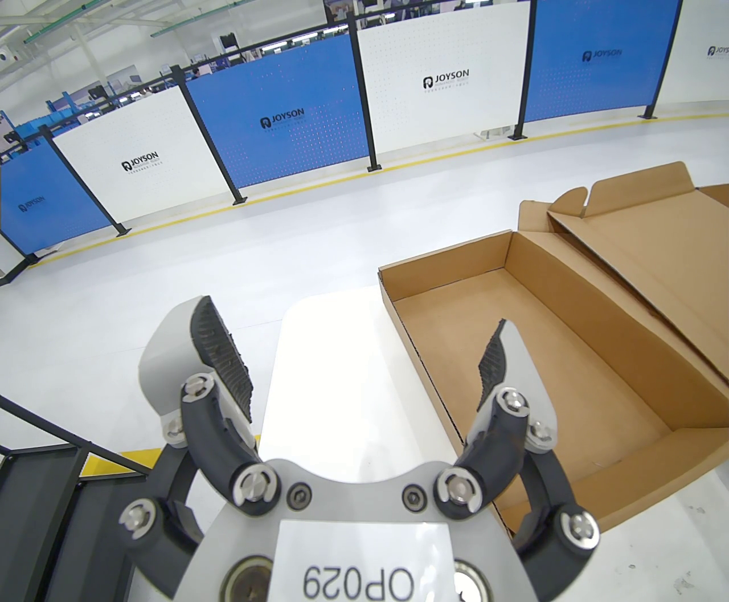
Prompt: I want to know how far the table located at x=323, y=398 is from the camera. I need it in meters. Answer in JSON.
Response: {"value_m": 0.328}

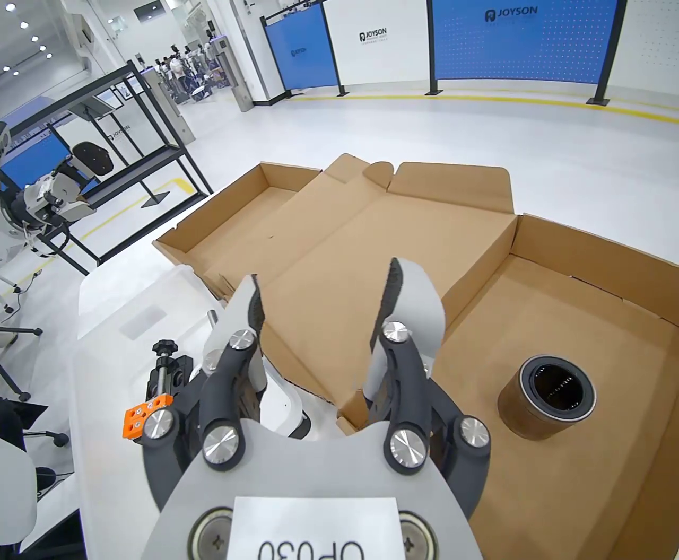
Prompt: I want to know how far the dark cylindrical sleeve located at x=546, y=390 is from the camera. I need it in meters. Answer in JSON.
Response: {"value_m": 0.201}

